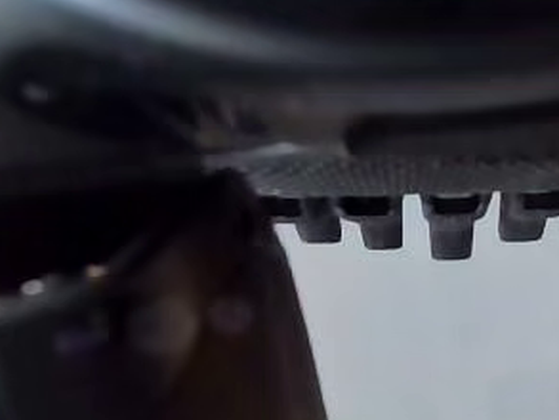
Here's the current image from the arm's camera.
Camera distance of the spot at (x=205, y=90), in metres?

0.062m.

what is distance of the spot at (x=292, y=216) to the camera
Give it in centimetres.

12.6cm.

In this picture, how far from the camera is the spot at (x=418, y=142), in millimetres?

64mm.

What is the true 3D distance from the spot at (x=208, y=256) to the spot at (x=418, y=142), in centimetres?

2.6cm.

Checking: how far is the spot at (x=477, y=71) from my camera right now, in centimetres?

5.8cm.

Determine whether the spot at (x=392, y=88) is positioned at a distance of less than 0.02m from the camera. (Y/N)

N.

